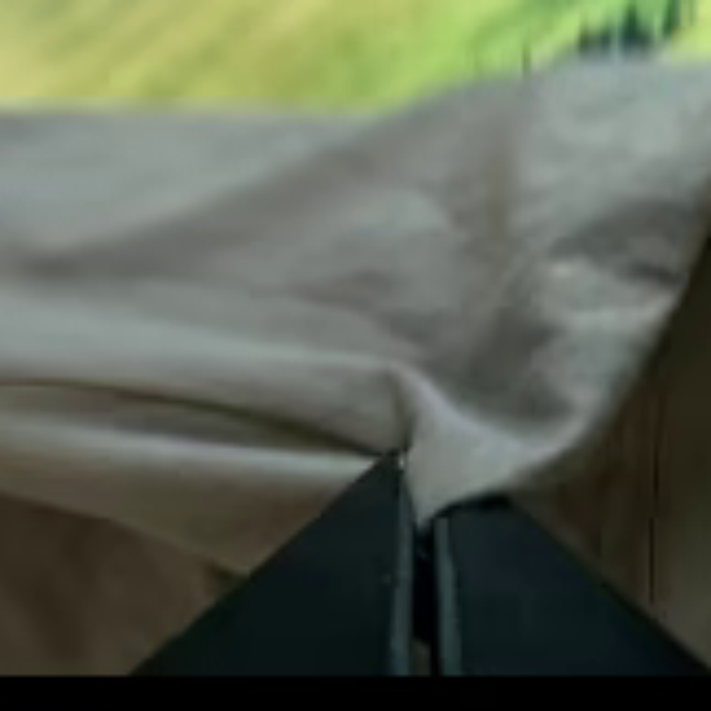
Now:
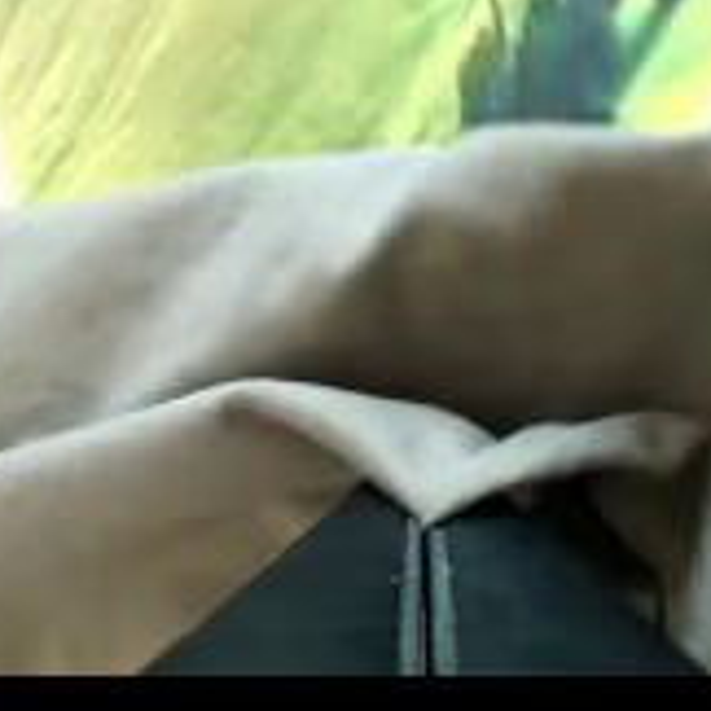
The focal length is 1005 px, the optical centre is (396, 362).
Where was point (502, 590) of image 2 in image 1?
on the gripper
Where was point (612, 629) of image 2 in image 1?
on the gripper
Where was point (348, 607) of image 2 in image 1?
on the gripper
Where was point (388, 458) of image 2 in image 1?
moved
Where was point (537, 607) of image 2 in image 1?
on the gripper
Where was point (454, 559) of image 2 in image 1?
on the gripper
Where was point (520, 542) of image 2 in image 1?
on the gripper
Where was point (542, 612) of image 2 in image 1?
on the gripper
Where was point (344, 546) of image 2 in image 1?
on the gripper
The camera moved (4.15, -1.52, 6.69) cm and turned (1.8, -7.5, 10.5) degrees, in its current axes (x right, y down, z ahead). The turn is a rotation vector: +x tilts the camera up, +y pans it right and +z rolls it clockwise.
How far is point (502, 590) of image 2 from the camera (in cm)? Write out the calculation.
Match in image 1: it moves with the camera, so can't triangulate
Estimated depth ~ 11.5 cm
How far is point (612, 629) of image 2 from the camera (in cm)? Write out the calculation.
Match in image 1: it moves with the camera, so can't triangulate
Estimated depth ~ 10.6 cm
